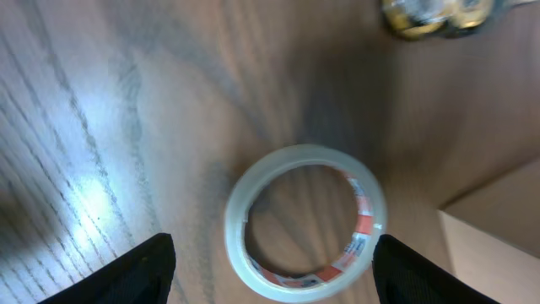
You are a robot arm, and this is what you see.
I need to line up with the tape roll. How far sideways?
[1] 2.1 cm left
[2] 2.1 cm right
2
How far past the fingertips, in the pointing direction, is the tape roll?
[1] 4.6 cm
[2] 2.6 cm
1
